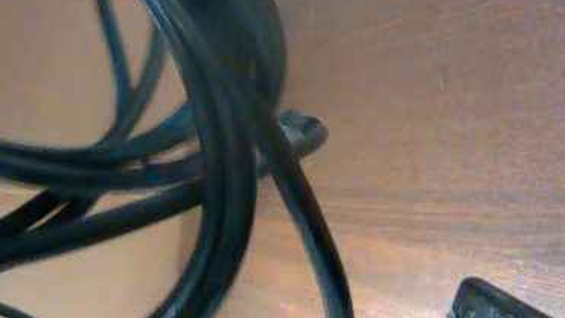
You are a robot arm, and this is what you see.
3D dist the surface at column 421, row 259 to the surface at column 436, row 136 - 4.0 in.
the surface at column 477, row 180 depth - 15.5 in.
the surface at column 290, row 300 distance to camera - 23.0 in.
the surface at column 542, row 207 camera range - 13.8 in.
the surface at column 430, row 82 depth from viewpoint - 17.1 in.
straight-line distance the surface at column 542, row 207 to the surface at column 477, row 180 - 2.0 in.
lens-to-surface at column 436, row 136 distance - 16.7 in.
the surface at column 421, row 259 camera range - 17.0 in.
